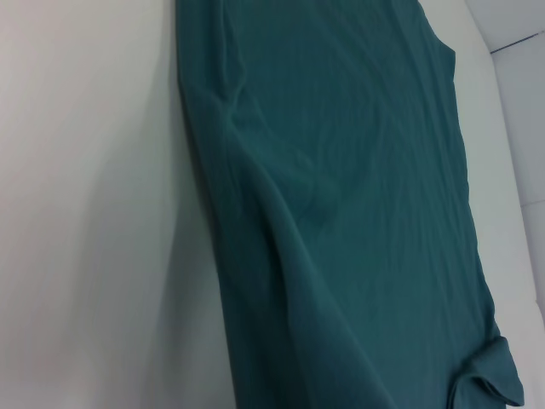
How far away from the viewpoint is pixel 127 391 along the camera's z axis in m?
0.184

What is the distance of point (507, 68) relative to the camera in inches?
44.23

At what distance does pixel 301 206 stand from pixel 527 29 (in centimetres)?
102.6

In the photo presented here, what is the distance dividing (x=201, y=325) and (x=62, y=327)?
6.5 cm

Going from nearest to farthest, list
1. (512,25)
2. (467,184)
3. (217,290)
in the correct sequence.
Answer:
(217,290)
(467,184)
(512,25)

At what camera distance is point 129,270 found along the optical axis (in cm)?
19.8

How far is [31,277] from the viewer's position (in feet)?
0.544

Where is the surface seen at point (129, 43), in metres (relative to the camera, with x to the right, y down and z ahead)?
(-0.061, -0.073, 0.230)

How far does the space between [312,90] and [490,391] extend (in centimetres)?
32.3

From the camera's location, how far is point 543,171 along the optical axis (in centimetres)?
99.7

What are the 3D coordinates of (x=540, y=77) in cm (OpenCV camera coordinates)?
(55.9, -26.8, 107.0)

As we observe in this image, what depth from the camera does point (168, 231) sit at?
0.220 metres

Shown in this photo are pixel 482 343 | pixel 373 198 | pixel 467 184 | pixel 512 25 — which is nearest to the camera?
pixel 373 198

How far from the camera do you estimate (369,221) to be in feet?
1.273

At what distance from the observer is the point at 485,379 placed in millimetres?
459

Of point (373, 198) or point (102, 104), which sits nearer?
point (102, 104)

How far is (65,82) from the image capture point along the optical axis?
0.196 meters

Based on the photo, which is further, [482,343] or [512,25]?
[512,25]

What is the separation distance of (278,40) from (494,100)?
2.699ft

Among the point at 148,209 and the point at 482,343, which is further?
the point at 482,343

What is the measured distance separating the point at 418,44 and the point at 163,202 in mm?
511

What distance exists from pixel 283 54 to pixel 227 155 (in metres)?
0.133

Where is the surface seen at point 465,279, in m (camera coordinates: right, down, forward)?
(0.206, 0.074, 0.542)
